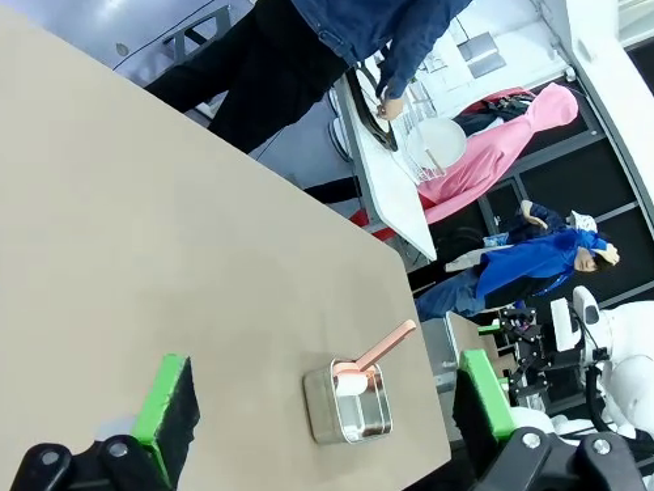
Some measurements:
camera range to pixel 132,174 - 20.1 inches
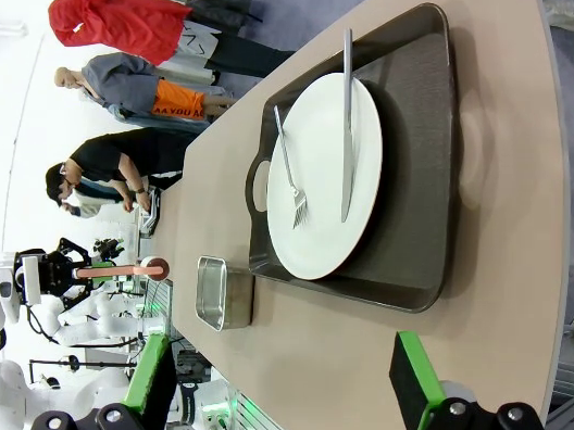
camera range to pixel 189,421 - 40.6 inches
